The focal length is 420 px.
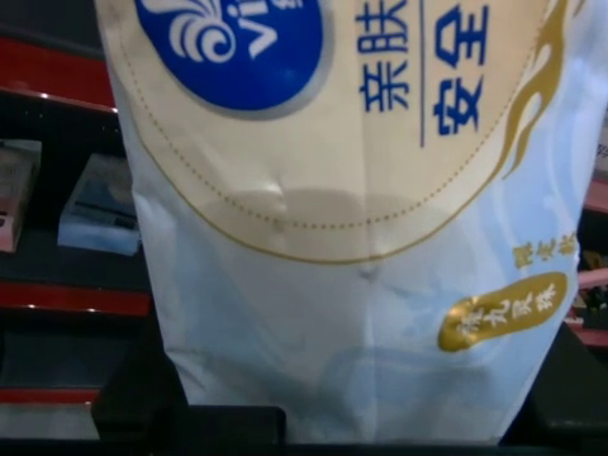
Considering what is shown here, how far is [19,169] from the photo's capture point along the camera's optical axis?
67.7 cm

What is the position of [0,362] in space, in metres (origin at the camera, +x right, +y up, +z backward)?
(-0.630, -0.280, -0.881)

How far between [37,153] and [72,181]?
71 millimetres

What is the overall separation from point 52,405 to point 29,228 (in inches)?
19.58

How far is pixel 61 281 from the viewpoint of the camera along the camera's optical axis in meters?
0.644

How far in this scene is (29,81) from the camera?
336 mm

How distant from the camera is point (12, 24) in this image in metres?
0.327

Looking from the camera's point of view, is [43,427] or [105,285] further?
[43,427]

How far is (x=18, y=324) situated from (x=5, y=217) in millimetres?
401

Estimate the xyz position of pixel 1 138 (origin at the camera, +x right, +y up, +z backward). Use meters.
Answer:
(-0.515, 0.152, -0.723)

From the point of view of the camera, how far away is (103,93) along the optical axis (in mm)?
350

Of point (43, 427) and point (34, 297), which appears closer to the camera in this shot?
point (34, 297)

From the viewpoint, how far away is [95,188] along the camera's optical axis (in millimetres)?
693

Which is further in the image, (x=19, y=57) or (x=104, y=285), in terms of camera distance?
(x=104, y=285)

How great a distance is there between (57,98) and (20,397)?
823 millimetres

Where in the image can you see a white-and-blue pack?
[346, 253]

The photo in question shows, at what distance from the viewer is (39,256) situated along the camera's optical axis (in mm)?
649

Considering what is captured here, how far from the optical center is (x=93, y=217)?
664 mm
